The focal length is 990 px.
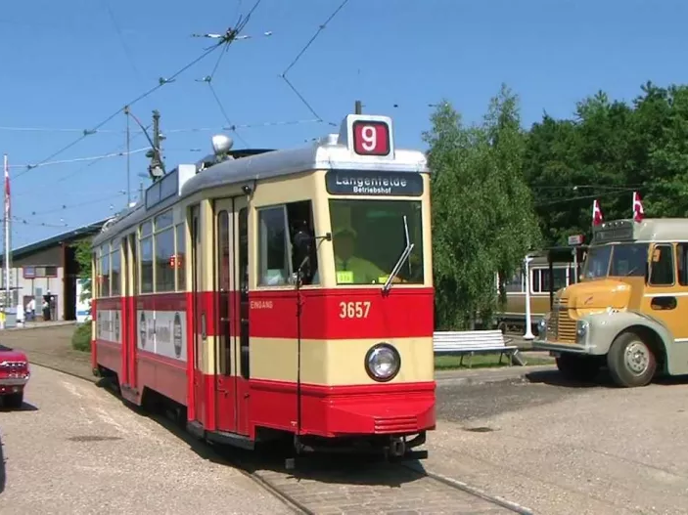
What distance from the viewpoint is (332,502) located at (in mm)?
8507

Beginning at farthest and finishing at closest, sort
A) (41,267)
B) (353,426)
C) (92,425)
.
(41,267), (92,425), (353,426)

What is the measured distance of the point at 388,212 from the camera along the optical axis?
367 inches

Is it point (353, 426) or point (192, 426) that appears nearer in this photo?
point (353, 426)

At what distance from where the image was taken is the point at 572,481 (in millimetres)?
9545

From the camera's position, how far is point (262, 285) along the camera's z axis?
380 inches

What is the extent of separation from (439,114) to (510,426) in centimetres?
1736

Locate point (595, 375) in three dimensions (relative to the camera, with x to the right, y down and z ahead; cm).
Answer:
(474, 223, 1856)

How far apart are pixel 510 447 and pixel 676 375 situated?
7.45 m

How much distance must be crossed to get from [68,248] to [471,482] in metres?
58.3

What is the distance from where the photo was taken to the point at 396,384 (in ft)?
29.9

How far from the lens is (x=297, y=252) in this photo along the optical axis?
9.32 metres

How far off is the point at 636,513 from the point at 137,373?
8.70 metres

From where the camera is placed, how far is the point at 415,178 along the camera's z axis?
31.2ft

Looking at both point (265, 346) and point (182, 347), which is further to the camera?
point (182, 347)

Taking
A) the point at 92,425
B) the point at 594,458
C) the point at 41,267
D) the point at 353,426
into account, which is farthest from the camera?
the point at 41,267

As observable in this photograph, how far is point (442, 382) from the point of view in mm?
18140

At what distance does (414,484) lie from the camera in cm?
931

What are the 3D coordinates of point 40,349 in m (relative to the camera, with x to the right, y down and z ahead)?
(-10.28, 3.12, 33.93)

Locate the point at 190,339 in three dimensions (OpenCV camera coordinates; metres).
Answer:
(-1.70, 0.91, 11.05)

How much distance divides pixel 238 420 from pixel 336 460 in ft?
4.16

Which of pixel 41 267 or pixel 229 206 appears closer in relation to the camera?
pixel 229 206

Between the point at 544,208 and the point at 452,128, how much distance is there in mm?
26714
